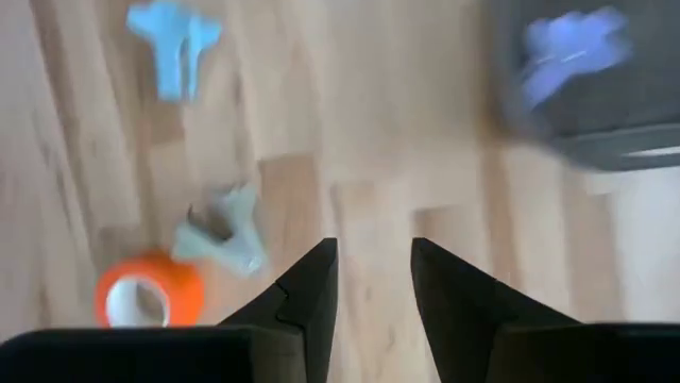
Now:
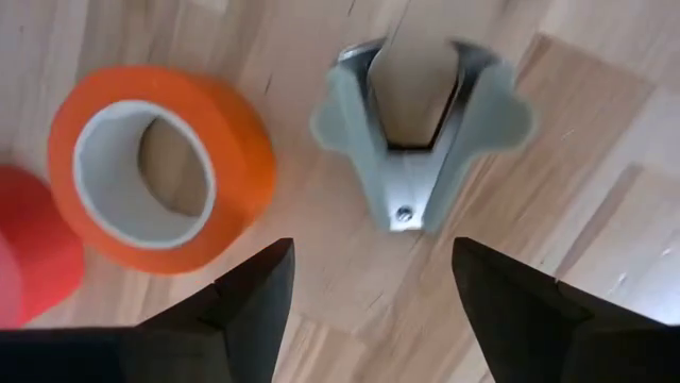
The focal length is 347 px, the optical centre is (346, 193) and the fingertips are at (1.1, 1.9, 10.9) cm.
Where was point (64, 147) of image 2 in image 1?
[101, 304]
